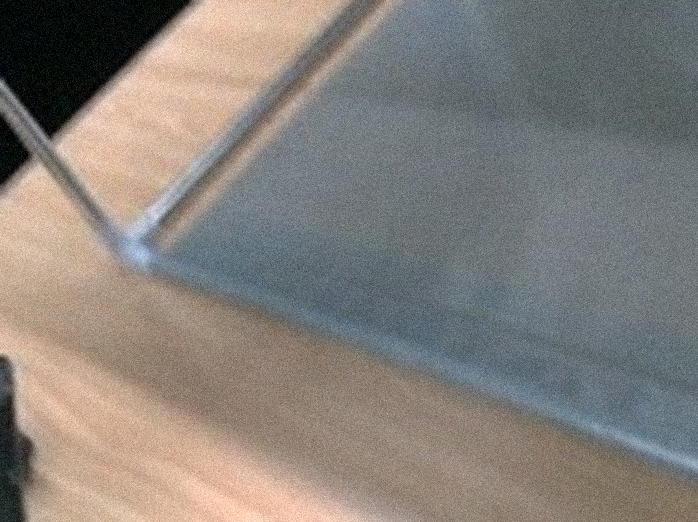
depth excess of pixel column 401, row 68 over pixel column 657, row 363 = 19 cm.
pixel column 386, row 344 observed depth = 39 cm.
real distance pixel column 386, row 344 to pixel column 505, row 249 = 6 cm.
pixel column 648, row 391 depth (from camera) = 32 cm.
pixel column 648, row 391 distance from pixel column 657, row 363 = 1 cm.
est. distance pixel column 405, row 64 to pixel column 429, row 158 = 8 cm.
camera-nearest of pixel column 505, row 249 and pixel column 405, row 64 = Pixel column 505, row 249.
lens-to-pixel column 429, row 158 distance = 46 cm.
